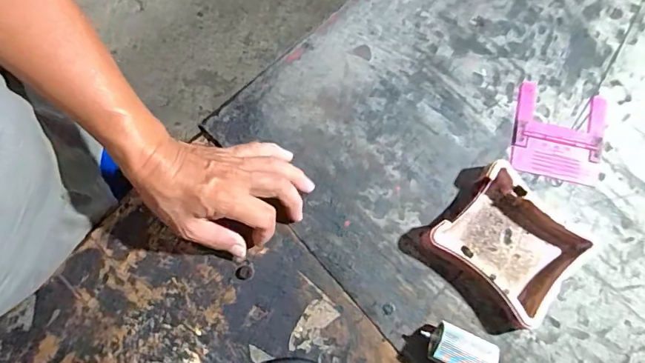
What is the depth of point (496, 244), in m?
0.414
